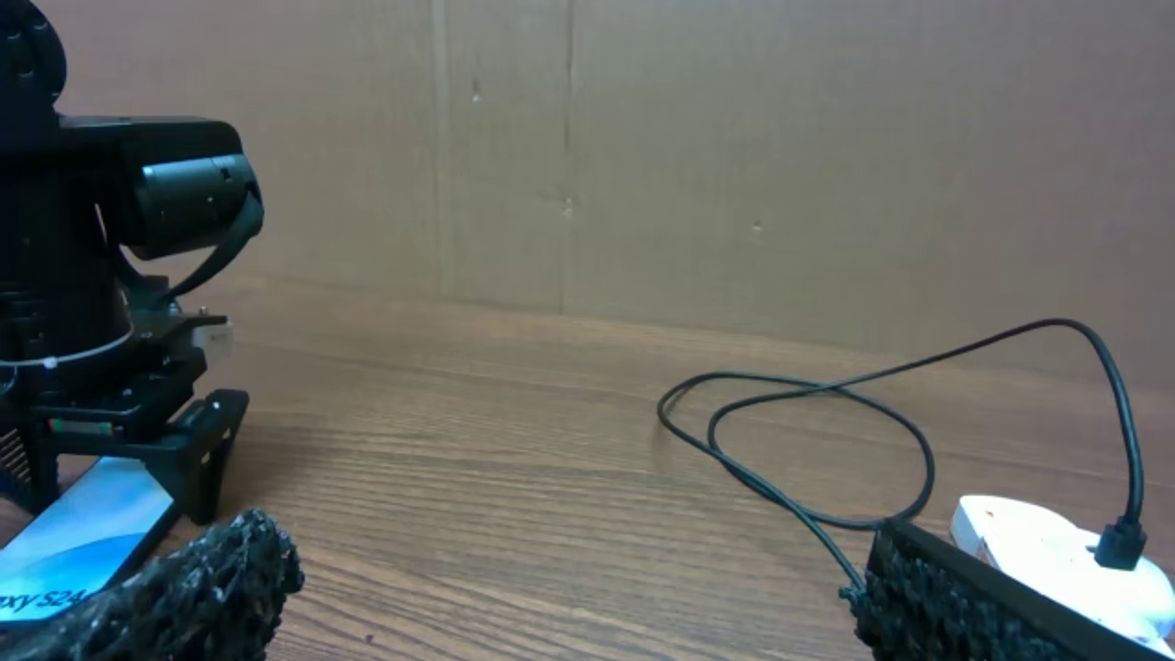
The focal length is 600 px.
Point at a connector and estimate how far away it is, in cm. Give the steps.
Position in the image: (1124, 538)
Opposite edges: (1113, 568), (1128, 522)
Apparent size = √((1128 − 1113)² + (568 − 522)²) = 48 px
Actual size ≈ 2.2 cm
Depth = focal length × actual size / apparent size = 600 × 2.2 / 48 = 27.5 cm
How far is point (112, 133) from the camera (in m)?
0.272
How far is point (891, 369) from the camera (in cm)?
54.3
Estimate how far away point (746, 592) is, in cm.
31.4
